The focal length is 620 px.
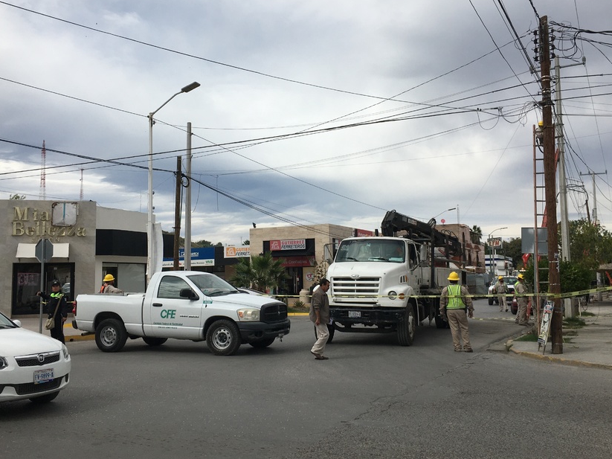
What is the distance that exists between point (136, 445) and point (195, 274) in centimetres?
834

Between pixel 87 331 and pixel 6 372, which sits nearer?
pixel 6 372

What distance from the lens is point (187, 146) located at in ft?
81.2

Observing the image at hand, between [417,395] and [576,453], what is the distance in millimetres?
3238

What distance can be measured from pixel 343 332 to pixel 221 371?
8.54 m

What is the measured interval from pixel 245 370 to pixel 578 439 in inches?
246

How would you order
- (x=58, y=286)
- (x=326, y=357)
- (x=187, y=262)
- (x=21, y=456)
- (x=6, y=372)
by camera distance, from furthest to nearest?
(x=187, y=262) > (x=58, y=286) > (x=326, y=357) > (x=6, y=372) > (x=21, y=456)

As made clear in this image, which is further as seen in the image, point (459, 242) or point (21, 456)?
point (459, 242)

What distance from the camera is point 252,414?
7.87m

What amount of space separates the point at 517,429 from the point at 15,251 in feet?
84.6

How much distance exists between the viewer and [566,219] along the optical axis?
79.6 feet

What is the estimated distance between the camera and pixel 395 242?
16.8m

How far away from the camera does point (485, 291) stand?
4652 centimetres

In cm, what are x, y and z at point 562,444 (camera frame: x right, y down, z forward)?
(262, 219, 642)

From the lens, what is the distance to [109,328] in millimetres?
15003

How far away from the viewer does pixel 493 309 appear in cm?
3849

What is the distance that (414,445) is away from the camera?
6.43 m

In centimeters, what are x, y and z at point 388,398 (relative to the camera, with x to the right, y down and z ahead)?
(118, 242, 895)

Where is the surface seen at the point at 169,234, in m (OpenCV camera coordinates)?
(-8.00, 0.31, 36.22)

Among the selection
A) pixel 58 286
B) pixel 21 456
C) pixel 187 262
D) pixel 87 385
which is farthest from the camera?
pixel 187 262

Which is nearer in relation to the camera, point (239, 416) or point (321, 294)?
point (239, 416)

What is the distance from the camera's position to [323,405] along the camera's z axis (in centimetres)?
842

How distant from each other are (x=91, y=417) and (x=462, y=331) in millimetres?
9369
